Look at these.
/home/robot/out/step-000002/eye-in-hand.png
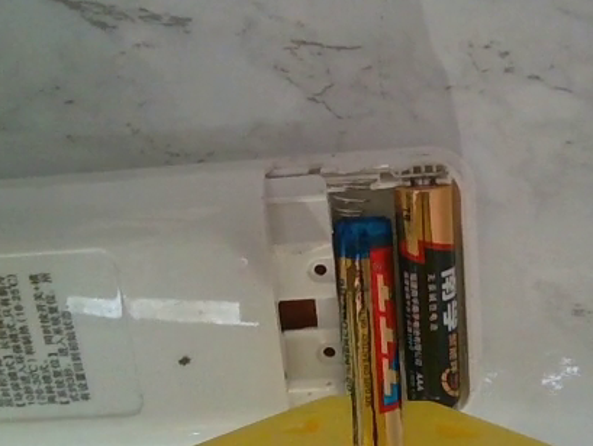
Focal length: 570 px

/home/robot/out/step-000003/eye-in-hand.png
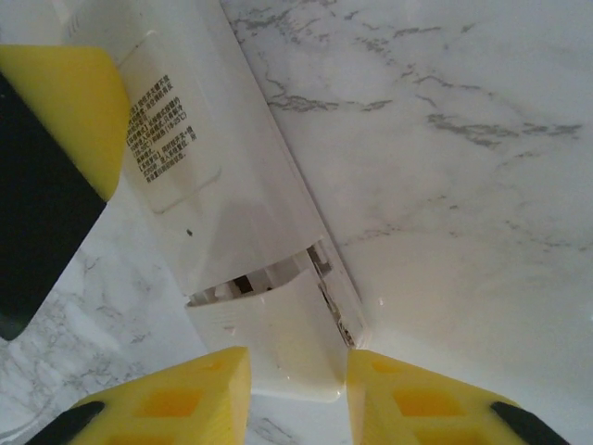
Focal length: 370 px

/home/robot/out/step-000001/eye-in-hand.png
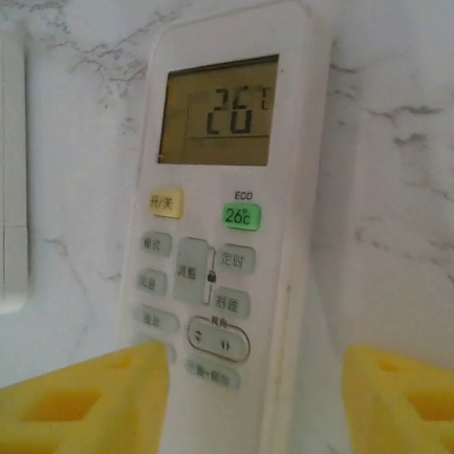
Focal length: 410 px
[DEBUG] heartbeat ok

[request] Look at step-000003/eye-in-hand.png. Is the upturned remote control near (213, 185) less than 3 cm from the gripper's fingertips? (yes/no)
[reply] no
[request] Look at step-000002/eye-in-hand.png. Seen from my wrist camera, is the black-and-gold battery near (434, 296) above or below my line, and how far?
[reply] up 1.5 cm
